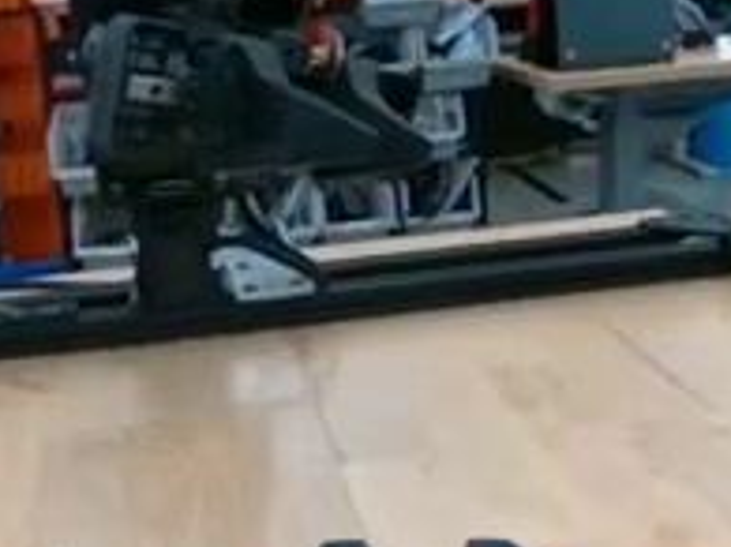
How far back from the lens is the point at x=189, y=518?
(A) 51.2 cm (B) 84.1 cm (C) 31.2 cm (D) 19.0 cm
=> A
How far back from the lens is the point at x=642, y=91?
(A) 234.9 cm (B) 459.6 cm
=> A
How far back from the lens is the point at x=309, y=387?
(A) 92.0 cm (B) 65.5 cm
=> B
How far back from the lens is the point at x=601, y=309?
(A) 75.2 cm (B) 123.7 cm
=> A
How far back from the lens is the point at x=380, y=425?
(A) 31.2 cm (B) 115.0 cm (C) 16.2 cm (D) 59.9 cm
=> D
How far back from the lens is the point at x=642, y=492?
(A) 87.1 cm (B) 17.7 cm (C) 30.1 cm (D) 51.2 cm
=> D
